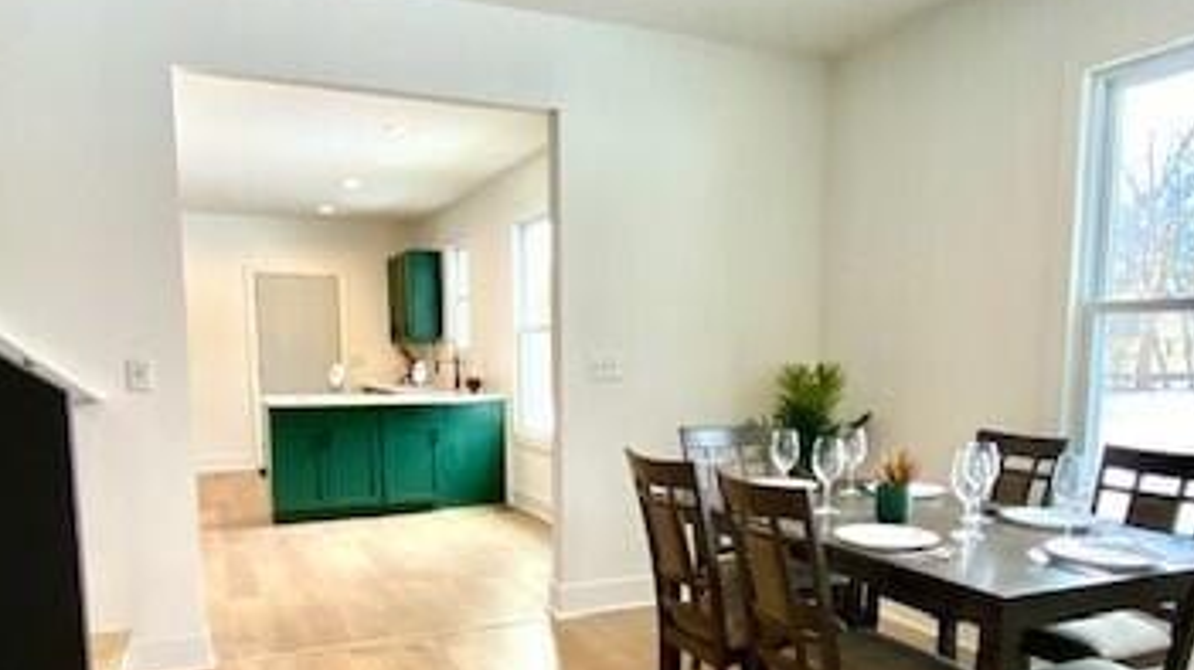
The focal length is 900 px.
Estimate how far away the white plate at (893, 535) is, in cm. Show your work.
Endpoints: (832, 533), (941, 543)
Real size ≈ 29.1 cm
Size in the image = sqrt((941 - 832)^2 + (543 - 533)^2) = 109 px
Distance = focal length * real size / size in the image = 900 * 29.1 / 109 = 240.3 cm
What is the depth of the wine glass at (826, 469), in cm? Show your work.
Endpoints: (827, 433), (827, 515)
Real size ≈ 25.6 cm
Size in the image = 515 - 433 = 82 px
Distance = focal length * real size / size in the image = 900 * 25.6 / 82 = 281.0 cm
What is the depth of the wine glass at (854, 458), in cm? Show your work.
Endpoints: (857, 426), (853, 491)
Real size ≈ 19.9 cm
Size in the image = sqrt((857 - 853)^2 + (491 - 426)^2) = 65 px
Distance = focal length * real size / size in the image = 900 * 19.9 / 65 = 275.5 cm
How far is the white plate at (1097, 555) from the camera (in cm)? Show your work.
Endpoints: (1039, 550), (1154, 564)
Real size ≈ 28.3 cm
Size in the image = sqrt((1154 - 1039)^2 + (564 - 550)^2) = 116 px
Distance = focal length * real size / size in the image = 900 * 28.3 / 116 = 219.6 cm
